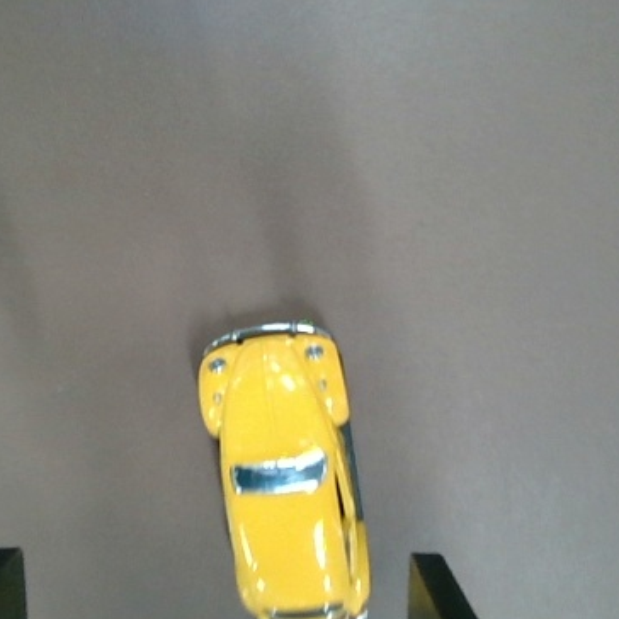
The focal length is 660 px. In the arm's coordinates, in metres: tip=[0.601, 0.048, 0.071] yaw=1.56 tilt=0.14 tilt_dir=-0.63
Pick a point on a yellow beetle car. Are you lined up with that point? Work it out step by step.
Yellow beetle car: at (284, 487)
Spot straight below the gripper: (240, 492)
Error right in the image ≈ 0.014 m
Error up in the image ≈ 0.003 m
Image right, in the arm's axes = (cos(yaw), sin(yaw)) = (cos(1.56), sin(1.56)) = (0.011, 1.000)
Image up, in the arm's axes = (-sin(yaw), cos(yaw)) = (-1.000, 0.011)
Move = error right * image right + error up * image up = 0.014 * (0.011, 1.000) + 0.003 * (-1.000, 0.011) = (-0.003, 0.014) m
Goal = tip + move = (0.601, 0.048) + (-0.003, 0.014) = (0.598, 0.062) m
Length of the move = sqrt((-0.003)^2 + 0.014^2) = 0.014 m
Lined up (within 0.02 m)? 0.014 < 0.02, so yes
